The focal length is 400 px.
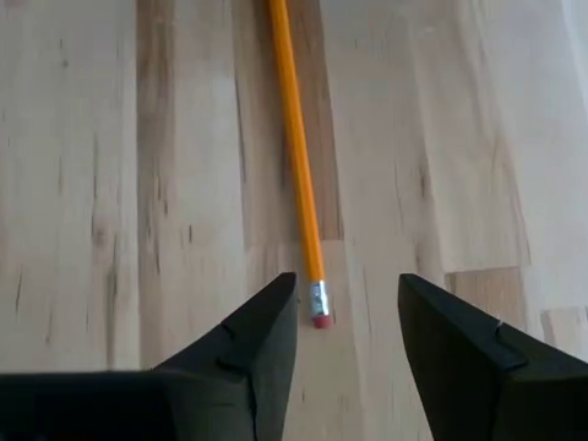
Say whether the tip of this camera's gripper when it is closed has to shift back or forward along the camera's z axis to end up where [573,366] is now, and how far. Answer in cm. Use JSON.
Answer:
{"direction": "back", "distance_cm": 5.2}

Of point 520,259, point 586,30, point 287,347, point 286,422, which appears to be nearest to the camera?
point 287,347

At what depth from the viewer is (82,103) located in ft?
0.593

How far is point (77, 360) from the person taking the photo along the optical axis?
0.160m

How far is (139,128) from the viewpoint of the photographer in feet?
0.592

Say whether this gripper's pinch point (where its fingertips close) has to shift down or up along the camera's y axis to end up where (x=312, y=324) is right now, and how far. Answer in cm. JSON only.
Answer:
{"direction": "down", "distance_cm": 2.5}

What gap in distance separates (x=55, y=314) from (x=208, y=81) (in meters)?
0.119

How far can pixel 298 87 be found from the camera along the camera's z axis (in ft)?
0.623

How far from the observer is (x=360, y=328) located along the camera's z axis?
6.70 inches

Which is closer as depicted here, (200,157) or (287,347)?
(287,347)

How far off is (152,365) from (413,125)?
158mm

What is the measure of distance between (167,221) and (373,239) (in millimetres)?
90

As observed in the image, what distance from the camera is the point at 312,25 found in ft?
0.647

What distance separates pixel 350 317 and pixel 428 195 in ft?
0.222

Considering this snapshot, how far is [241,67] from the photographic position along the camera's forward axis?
190 millimetres

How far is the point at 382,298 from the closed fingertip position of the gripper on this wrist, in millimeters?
71

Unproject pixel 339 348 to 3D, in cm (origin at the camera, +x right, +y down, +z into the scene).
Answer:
(2.0, 5.4, 16.8)

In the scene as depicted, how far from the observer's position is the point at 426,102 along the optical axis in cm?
19.4

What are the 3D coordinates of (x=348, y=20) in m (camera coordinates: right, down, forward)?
(0.028, -0.101, 0.199)

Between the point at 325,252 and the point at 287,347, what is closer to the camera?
the point at 287,347

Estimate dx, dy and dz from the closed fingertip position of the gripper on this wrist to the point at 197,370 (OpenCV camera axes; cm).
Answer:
(-3.1, 0.3, -4.9)

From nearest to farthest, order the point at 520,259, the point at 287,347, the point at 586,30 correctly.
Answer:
the point at 287,347 → the point at 520,259 → the point at 586,30

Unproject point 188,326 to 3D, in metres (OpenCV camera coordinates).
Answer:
(-0.043, 0.043, 0.166)

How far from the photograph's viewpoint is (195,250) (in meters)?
0.172

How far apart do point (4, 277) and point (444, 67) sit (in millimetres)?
219

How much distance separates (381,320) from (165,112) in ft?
0.438

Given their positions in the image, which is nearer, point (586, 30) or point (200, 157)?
point (200, 157)
